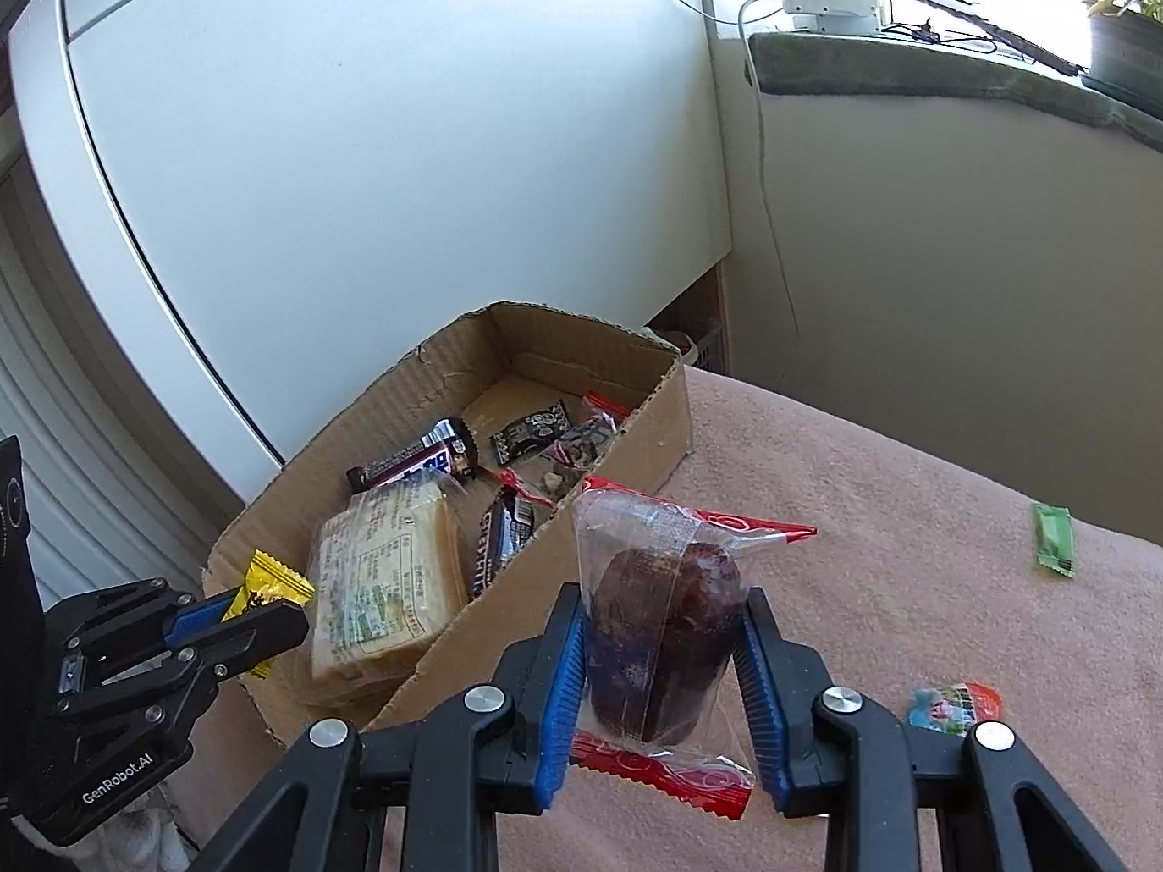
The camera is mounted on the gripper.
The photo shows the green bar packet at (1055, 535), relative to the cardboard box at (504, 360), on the right.
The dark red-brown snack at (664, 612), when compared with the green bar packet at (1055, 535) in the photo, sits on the left.
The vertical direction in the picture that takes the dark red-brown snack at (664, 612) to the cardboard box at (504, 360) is up.
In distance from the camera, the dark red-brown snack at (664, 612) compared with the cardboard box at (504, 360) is closer.
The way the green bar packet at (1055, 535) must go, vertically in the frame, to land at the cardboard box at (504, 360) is up.
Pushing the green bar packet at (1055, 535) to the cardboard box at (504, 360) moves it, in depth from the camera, farther
